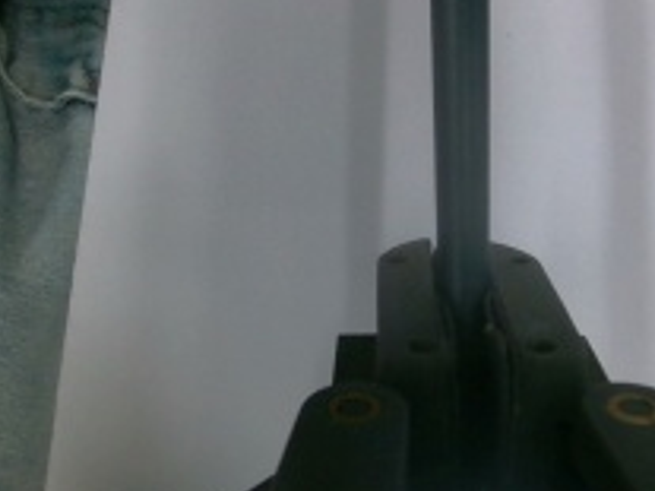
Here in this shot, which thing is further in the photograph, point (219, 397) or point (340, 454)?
point (219, 397)

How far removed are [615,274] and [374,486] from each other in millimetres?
105

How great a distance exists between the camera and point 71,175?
24.2 centimetres

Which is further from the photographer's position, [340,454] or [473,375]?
[473,375]

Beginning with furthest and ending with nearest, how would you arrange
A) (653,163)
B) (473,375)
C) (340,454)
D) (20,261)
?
(20,261), (653,163), (473,375), (340,454)

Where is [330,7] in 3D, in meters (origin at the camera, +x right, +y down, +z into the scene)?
(0.001, -0.054, 0.159)

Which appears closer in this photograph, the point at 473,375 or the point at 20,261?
the point at 473,375

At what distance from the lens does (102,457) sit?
159 millimetres

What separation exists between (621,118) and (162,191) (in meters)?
0.105

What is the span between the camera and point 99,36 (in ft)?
0.839

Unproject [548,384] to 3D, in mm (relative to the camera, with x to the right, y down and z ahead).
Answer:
(24, 15, 73)

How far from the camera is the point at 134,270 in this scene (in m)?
0.161

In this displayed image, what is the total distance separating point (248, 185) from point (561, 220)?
71mm

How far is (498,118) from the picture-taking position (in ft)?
0.496

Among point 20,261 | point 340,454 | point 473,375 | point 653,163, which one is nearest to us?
point 340,454

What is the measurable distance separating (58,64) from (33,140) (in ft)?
0.104

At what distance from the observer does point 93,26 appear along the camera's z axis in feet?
0.847

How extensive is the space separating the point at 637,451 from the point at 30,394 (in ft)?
0.678

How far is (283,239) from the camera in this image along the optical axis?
6.16 inches

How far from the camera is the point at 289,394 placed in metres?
0.154

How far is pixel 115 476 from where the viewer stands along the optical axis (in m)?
0.158

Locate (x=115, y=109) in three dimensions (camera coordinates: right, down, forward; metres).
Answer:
(-0.049, -0.032, 0.165)

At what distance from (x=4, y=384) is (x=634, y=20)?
0.210 meters
